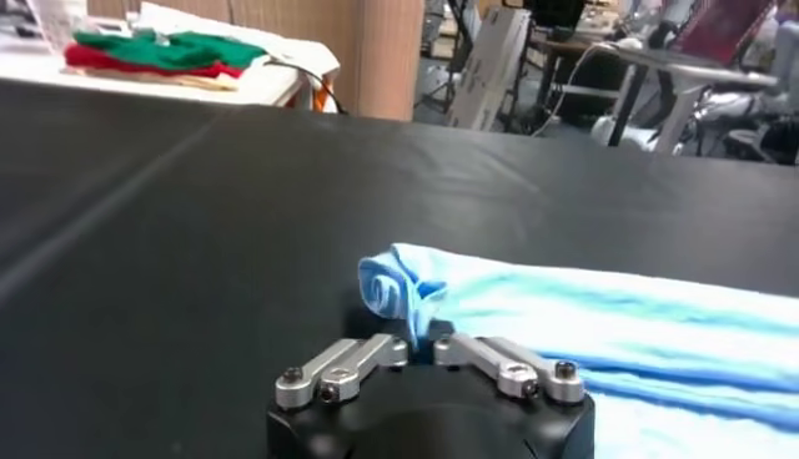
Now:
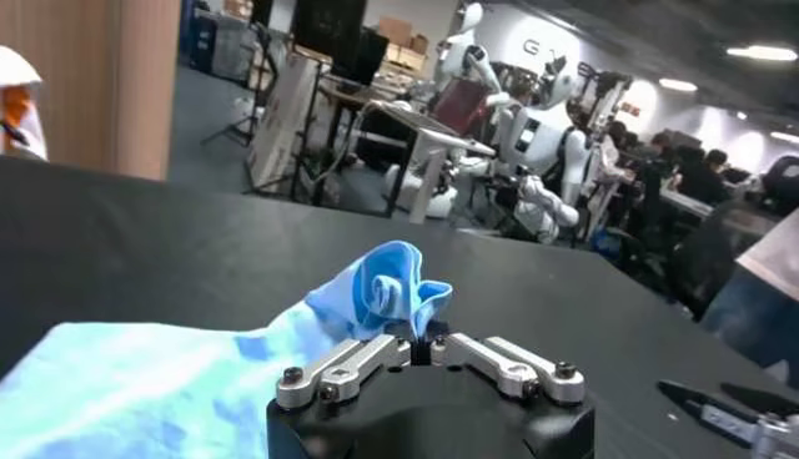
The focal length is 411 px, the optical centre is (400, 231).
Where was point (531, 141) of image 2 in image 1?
out of view
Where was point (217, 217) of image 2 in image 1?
[582, 163]
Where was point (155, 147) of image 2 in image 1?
[400, 118]
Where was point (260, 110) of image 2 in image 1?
[455, 76]
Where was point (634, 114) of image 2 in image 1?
out of view
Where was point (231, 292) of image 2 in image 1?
[660, 233]
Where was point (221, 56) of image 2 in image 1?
hidden
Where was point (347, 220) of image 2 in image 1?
[698, 162]
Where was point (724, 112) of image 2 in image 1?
out of view
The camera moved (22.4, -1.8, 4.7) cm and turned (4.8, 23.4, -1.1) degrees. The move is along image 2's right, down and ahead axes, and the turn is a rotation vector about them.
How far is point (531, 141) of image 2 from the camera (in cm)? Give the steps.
Match in image 1: out of view, so can't triangulate
Depth by eye: about 195.1 cm
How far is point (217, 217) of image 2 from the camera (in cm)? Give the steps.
Match in image 1: (582, 163)
Lens distortion: small
Without the rotation = (582, 163) rotated by (-4.8, -23.4, 1.1) degrees = (403, 204)
Parallax in x = 403 - 217 = 186 px
Pixels from centre = 403 - 400 = 3 px
Depth = (focal length * move right - pixels from centre * move ahead) / parallax = (411 * 22.4 - 3 * 4.7) / 186 = (9206.4 - 14.1) / 186 = 9192.3 / 186 = 49.4 cm
